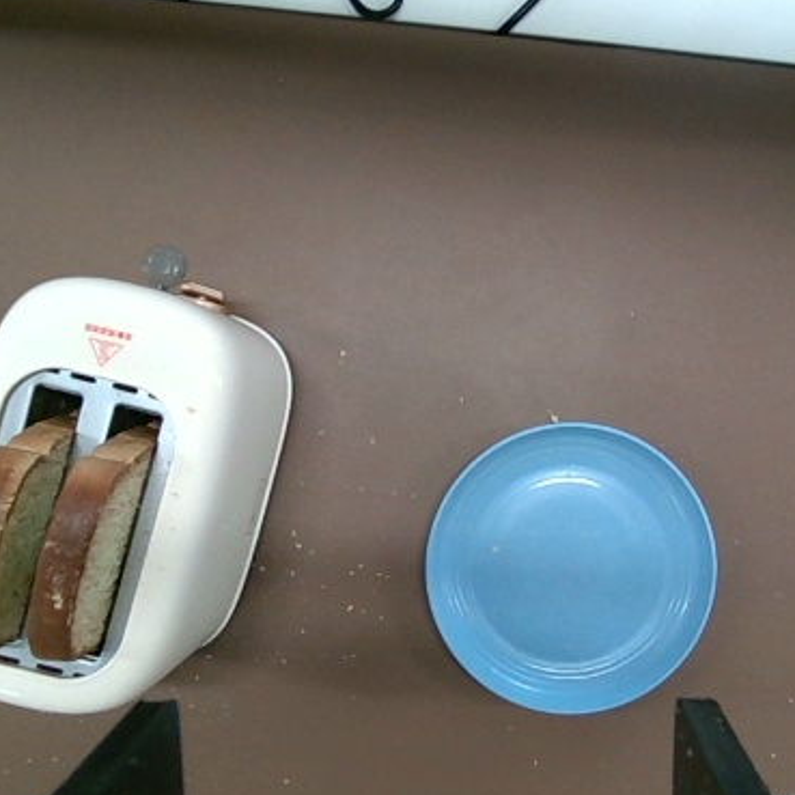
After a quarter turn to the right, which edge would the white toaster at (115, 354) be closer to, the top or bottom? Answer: Top
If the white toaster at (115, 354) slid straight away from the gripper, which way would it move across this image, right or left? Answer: Left
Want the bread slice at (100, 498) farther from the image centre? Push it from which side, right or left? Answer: Right
